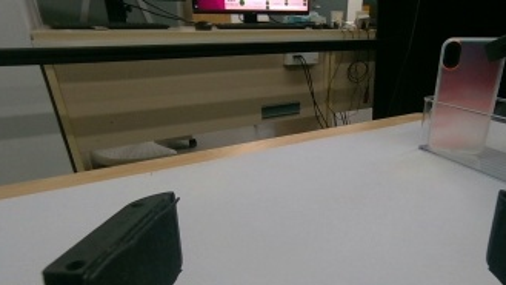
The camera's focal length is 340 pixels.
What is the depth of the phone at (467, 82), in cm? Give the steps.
Physical size ≈ 14.1 cm
Opposite edges: (457, 151), (475, 37)
Apparent size = √((475 − 457)² + (151 − 37)²) = 115 px
Distance = focal length × physical size ÷ apparent size = 340 × 14.1 ÷ 115 = 41.7 cm
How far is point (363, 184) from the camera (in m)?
0.381
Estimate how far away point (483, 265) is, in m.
0.255
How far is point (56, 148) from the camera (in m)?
1.201
